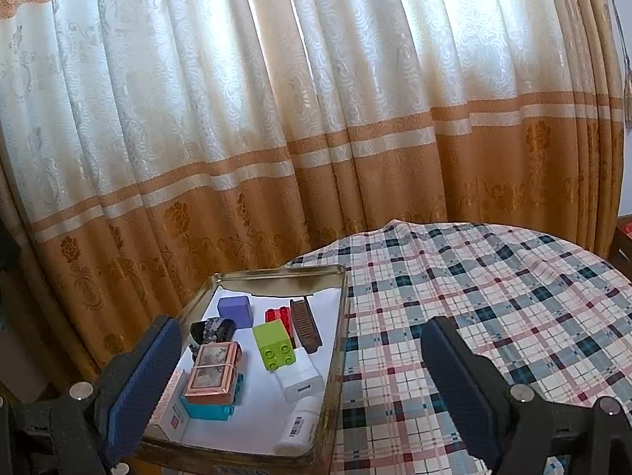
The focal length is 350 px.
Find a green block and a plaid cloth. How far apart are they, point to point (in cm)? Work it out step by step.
Green block: pixel (272, 338), depth ≈ 31.9 cm
Plaid cloth: pixel (563, 325), depth ≈ 28.2 cm
Offset in the image plane ≈ 31.1 cm
Depth offset = 31.9 − 28.2 = 3.7 cm
Total distance = √(offset in the image plane² + depth offset²) = √(31.1² + 3.7²) = 31.3 cm
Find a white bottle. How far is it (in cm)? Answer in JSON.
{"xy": [294, 443], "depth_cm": 21.1}
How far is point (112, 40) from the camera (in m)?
0.657
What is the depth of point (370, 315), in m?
0.415
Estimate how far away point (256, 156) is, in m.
0.785
